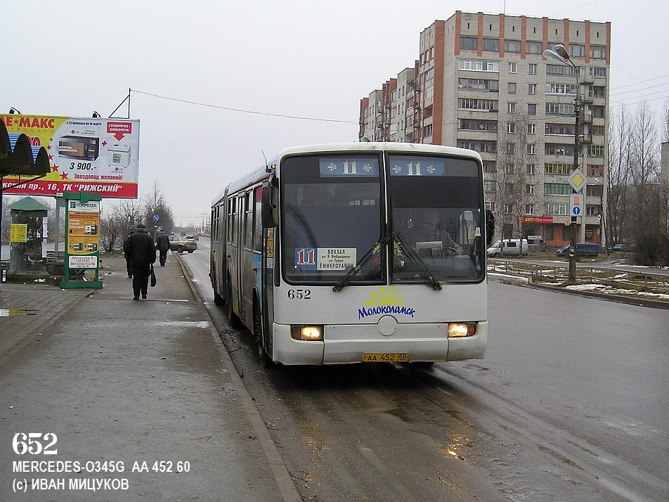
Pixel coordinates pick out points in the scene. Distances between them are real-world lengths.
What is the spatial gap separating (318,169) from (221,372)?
2.81m

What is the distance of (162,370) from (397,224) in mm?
3412

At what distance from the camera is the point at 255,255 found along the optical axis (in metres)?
10.8

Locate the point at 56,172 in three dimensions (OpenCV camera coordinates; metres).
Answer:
(-11.83, -3.34, 33.10)

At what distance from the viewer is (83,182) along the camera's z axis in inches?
1328

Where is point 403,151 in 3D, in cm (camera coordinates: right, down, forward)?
(81, -116, 904)

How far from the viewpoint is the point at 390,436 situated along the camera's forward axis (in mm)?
6914

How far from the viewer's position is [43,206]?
26.8m

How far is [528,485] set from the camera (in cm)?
552

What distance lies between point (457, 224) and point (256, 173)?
3.65 meters

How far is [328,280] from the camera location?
8598 mm

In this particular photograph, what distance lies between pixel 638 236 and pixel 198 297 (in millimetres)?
35284

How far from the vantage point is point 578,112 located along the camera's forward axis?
1136 inches

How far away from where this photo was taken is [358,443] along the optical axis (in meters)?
6.68

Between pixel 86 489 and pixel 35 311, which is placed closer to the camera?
pixel 86 489

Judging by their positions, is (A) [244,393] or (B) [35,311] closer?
(A) [244,393]

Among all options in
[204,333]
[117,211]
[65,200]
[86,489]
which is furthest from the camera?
[117,211]

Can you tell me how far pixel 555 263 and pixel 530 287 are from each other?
817 inches

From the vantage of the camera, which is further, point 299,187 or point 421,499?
point 299,187

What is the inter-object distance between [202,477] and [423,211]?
4507mm

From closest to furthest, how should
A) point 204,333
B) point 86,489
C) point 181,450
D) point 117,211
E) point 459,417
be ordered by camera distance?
point 86,489 → point 181,450 → point 459,417 → point 204,333 → point 117,211

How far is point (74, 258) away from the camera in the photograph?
21.7 m

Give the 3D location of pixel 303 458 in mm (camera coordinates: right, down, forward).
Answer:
(-244, 1658, 6213)
